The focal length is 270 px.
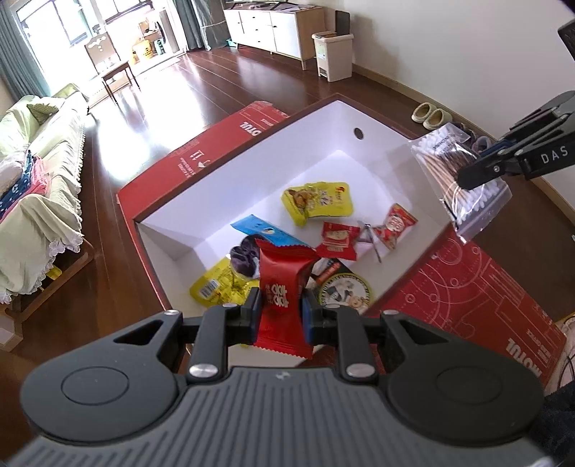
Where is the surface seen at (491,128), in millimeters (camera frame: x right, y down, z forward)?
(1333, -646, 1232)

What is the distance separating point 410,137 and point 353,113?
10.0 centimetres

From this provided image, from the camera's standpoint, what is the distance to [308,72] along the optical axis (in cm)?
208.0

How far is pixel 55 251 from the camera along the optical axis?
3.298 feet

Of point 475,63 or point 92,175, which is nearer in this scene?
point 475,63

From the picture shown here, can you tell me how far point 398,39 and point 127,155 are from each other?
219.7 centimetres

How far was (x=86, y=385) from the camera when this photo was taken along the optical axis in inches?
1.71

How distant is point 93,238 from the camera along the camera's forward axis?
1346 mm

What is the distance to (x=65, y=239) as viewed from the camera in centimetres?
100.2

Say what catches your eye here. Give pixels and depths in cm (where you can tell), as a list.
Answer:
- swab bag (440, 169): 19.4 cm
- red snack packet (282, 284): 14.6 cm
- open cardboard box (201, 158)
- round tin (345, 291): 32.2 cm

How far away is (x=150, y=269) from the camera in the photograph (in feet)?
0.842

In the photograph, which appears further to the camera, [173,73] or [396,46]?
[173,73]

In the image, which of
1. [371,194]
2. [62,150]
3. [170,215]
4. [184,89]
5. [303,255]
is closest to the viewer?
[303,255]

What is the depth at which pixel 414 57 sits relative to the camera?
140.1cm

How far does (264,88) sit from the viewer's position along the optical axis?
2.003 m

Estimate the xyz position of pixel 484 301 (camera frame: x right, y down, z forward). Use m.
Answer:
(0.274, 0.098, 0.277)

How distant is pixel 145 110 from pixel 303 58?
1.581m

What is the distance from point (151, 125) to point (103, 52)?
179.9 cm
